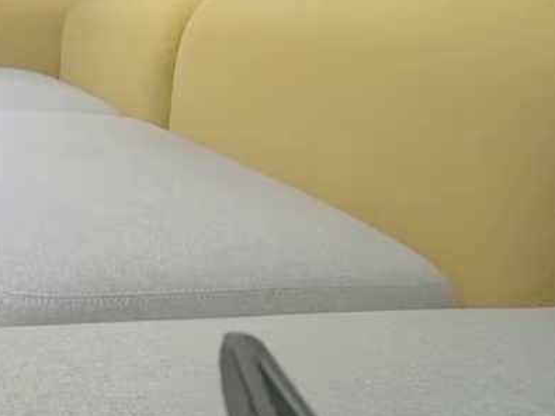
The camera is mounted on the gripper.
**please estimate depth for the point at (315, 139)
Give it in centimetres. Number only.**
118.5

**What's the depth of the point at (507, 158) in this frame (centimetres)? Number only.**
86.7

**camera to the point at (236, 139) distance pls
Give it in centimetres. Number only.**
142.1

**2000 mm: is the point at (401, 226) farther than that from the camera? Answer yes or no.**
no

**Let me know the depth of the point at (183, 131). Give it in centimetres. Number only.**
165.4

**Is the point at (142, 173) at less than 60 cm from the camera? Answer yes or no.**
no

